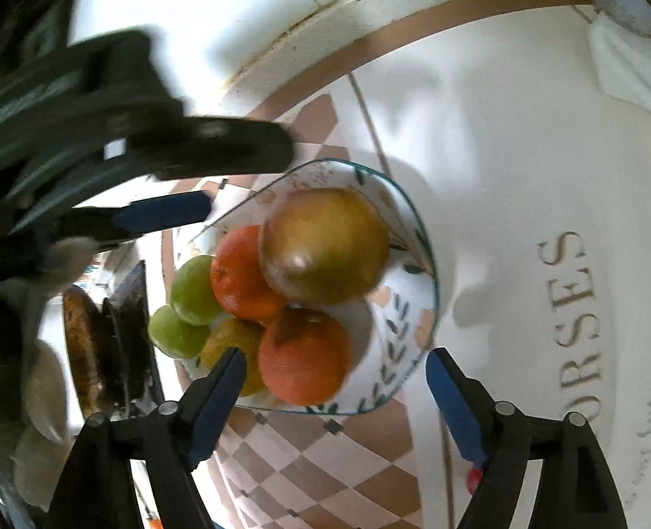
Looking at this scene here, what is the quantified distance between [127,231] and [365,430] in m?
0.195

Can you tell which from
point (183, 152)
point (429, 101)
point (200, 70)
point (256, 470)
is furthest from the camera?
point (256, 470)

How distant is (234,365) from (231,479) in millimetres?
294

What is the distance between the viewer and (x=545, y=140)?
111 mm

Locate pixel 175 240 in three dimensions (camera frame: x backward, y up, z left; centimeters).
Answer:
(-33.2, 3.4, 20.0)

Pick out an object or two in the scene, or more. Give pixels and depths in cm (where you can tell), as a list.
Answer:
- yellowish fruit (229,341)
- reddish-green apple (325,244): 11.3 cm
- rough orange (306,356): 13.1 cm

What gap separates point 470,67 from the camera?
0.444 ft

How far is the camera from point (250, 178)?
246 mm

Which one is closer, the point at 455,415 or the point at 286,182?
the point at 455,415

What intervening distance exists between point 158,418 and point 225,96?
0.269 meters

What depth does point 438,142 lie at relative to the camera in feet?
0.494

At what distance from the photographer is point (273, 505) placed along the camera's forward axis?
21.7 cm

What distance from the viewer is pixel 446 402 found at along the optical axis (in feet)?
0.282

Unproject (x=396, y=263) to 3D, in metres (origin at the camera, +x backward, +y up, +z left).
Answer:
(-0.150, 0.001, -0.039)

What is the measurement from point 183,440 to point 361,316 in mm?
124

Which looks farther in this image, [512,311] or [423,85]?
[423,85]

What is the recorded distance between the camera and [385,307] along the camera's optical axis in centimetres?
15.6

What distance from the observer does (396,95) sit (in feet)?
0.548
